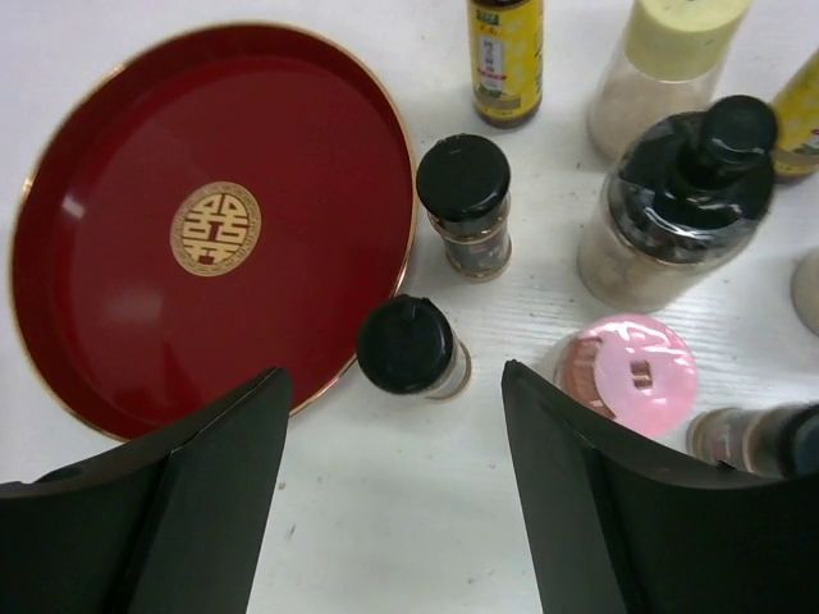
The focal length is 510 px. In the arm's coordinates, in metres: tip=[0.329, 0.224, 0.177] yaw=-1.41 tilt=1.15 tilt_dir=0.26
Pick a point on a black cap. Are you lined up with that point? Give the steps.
Black cap: at (405, 338)
Where the gripper would land, going straight down: (430, 395)
Error right in the image ≈ -0.008 m
Error up in the image ≈ 0.023 m
Image right, in the arm's axes = (cos(yaw), sin(yaw)) = (cos(-1.41), sin(-1.41)) = (0.160, -0.987)
Image up, in the arm's axes = (-sin(yaw), cos(yaw)) = (0.987, 0.160)
Move = error right · image right + error up · image up = -0.008 · (0.160, -0.987) + 0.023 · (0.987, 0.160) = (0.021, 0.012) m
Goal = tip + move = (0.329, 0.224) + (0.021, 0.012) = (0.350, 0.236) m
Distance to move = √(0.021² + 0.012²) = 0.024 m
Lined up (within 0.02 m)? 0.024 ≥ 0.02, so no
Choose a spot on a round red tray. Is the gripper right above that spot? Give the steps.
Round red tray: at (214, 230)
Where the gripper would land, going straight down: (430, 395)
Error right in the image ≈ -0.169 m
Error up in the image ≈ 0.129 m
Image right, in the arm's axes = (cos(yaw), sin(yaw)) = (cos(-1.41), sin(-1.41)) = (0.160, -0.987)
Image up, in the arm's axes = (-sin(yaw), cos(yaw)) = (0.987, 0.160)
Move = error right · image right + error up · image up = -0.169 · (0.160, -0.987) + 0.129 · (0.987, 0.160) = (0.100, 0.187) m
Goal = tip + move = (0.329, 0.224) + (0.100, 0.187) = (0.429, 0.411) m
Distance to move = √(0.100² + 0.187²) = 0.212 m
Lined up (within 0.02 m)? 0.212 ≥ 0.02, so no
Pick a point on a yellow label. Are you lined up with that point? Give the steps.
Yellow label: at (504, 35)
Where the gripper would land, going straight down: (430, 395)
Error right in the image ≈ 0.040 m
Error up in the image ≈ 0.178 m
Image right, in the arm's axes = (cos(yaw), sin(yaw)) = (cos(-1.41), sin(-1.41)) = (0.160, -0.987)
Image up, in the arm's axes = (-sin(yaw), cos(yaw)) = (0.987, 0.160)
Move = error right · image right + error up · image up = 0.040 · (0.160, -0.987) + 0.178 · (0.987, 0.160) = (0.182, -0.011) m
Goal = tip + move = (0.329, 0.224) + (0.182, -0.011) = (0.511, 0.213) m
Distance to move = √(0.182² + (-0.011)²) = 0.182 m
Lined up (within 0.02 m)? 0.182 ≥ 0.02, so no
